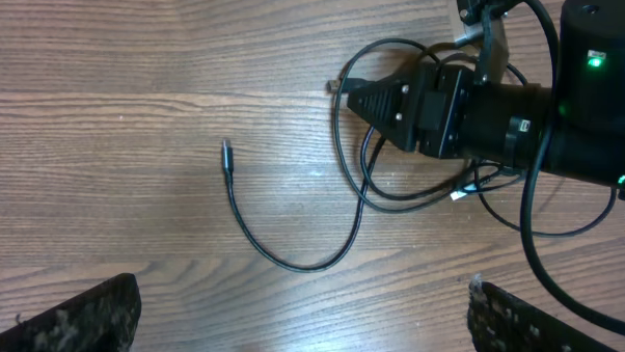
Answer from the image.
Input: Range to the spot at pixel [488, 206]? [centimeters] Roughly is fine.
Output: 37 cm.
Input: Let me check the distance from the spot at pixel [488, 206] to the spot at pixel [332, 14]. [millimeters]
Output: My estimate is 262 mm.
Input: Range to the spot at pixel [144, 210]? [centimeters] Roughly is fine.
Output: Close to 32 cm.
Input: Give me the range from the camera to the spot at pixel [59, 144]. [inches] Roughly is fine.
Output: Approximately 12 in.
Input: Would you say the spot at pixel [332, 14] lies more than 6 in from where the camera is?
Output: yes
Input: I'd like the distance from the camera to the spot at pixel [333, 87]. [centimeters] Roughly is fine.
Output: Somewhere near 34 cm.
